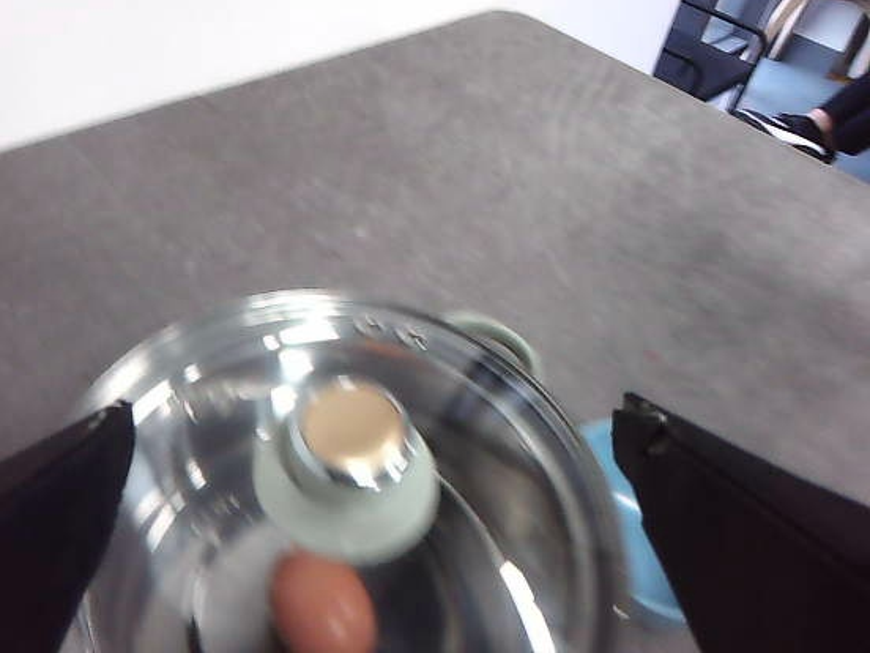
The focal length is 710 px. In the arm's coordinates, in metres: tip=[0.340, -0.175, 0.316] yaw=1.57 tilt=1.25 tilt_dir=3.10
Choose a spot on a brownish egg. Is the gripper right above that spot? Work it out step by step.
Brownish egg: at (323, 608)
Going straight down, the gripper lands: below the picture
Error right in the picture ~ -0.004 m
Error up in the picture ~ 0.069 m
Picture right, in the arm's axes = (cos(yaw), sin(yaw)) = (cos(1.57), sin(1.57)) = (0.001, 1.000)
Picture up, in the arm's axes = (-sin(yaw), cos(yaw)) = (-1.000, 0.001)
Move = error right * picture right + error up * picture up = -0.004 * (0.001, 1.000) + 0.069 * (-1.000, 0.001) = (-0.069, -0.004) m
New position = tip + move = (0.340, -0.175) + (-0.069, -0.004) = (0.271, -0.179) m
Distance to move = sqrt((-0.069)**2 + (-0.004)**2) = 0.069 m
Lined up (within 0.02 m)? 0.069 >= 0.02, so no
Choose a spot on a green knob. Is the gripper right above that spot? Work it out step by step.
Green knob: at (344, 462)
Going straight down, the gripper lands: below the picture
Error right in the picture ~ -0.002 m
Error up in the picture ~ 0.068 m
Picture right, in the arm's axes = (cos(yaw), sin(yaw)) = (cos(1.57), sin(1.57)) = (0.001, 1.000)
Picture up, in the arm's axes = (-sin(yaw), cos(yaw)) = (-1.000, 0.001)
Move = error right * picture right + error up * picture up = -0.002 * (0.001, 1.000) + 0.068 * (-1.000, 0.001) = (-0.068, -0.002) m
New position = tip + move = (0.340, -0.175) + (-0.068, -0.002) = (0.272, -0.177) m
Distance to move = sqrt((-0.068)**2 + (-0.002)**2) = 0.068 m
Lined up (within 0.02 m)? 0.068 >= 0.02, so no
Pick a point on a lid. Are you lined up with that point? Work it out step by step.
Lid: at (492, 526)
Going straight down, the gripper lands: below the picture
Error right in the picture ~ 0.082 m
Error up in the picture ~ 0.124 m
Picture right, in the arm's axes = (cos(yaw), sin(yaw)) = (cos(1.57), sin(1.57)) = (0.001, 1.000)
Picture up, in the arm's axes = (-sin(yaw), cos(yaw)) = (-1.000, 0.001)
Move = error right * picture right + error up * picture up = 0.082 * (0.001, 1.000) + 0.124 * (-1.000, 0.001) = (-0.124, 0.082) m
New position = tip + move = (0.340, -0.175) + (-0.124, 0.082) = (0.216, -0.093) m
Distance to move = sqrt((-0.124)**2 + 0.082**2) = 0.149 m
Lined up (within 0.02 m)? 0.149 >= 0.02, so no
